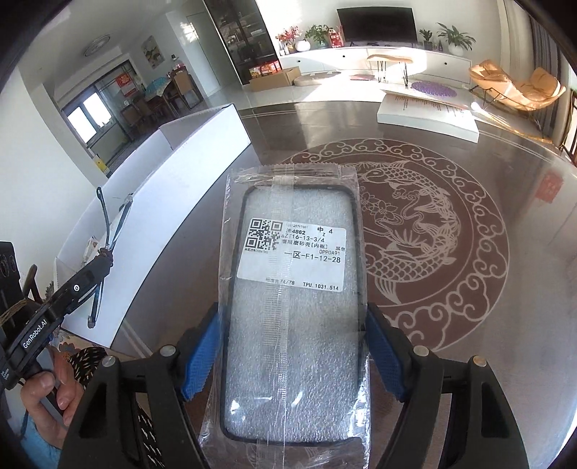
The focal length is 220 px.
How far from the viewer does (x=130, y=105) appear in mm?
3160

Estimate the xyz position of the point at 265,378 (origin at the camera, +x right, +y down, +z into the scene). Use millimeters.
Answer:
(-12, 60, 89)

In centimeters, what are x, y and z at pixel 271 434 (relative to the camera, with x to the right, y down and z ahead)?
(-0.9, 8.5, 7.5)

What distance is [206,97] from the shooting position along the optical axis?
3.49m

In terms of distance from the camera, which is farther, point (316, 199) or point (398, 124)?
point (398, 124)

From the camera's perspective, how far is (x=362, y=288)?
11.2 centimetres

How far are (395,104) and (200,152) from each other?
15.45 inches

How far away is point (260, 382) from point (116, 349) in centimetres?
32.4

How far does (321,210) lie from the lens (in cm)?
13.2

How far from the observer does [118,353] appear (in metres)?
0.24

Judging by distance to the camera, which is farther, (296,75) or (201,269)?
(296,75)

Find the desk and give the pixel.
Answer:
(504,253)

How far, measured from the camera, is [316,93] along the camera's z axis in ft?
6.26

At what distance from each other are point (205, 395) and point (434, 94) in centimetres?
245.6

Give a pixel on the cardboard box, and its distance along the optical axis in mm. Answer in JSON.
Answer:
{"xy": [169, 180], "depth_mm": 302}

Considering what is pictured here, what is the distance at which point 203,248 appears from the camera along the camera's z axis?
0.30 meters

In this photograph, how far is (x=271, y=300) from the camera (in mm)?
105

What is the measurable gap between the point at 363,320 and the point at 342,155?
0.964 ft

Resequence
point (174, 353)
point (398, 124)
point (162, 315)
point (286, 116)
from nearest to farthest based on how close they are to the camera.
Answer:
1. point (174, 353)
2. point (162, 315)
3. point (398, 124)
4. point (286, 116)
